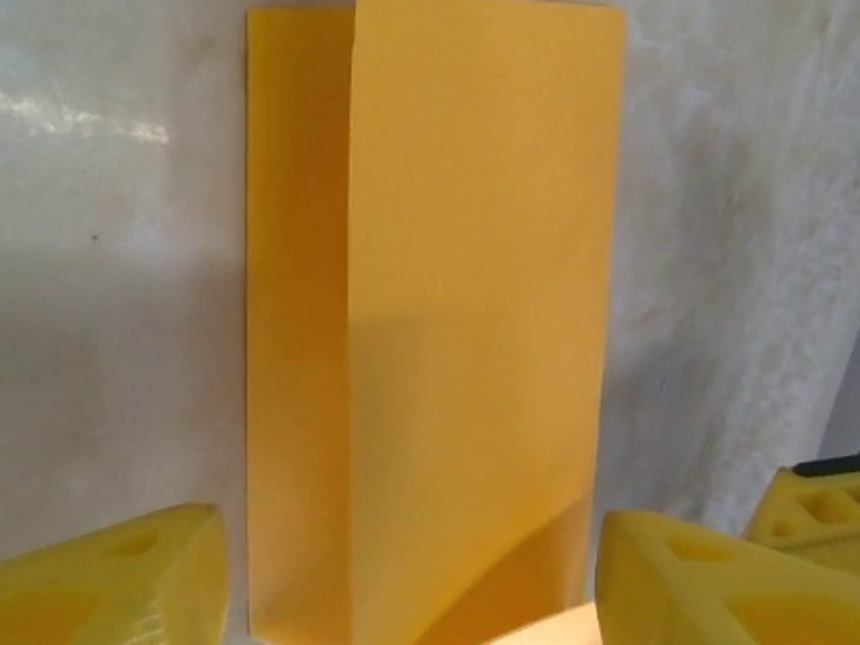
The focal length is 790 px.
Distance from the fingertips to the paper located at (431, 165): 4.9 centimetres.
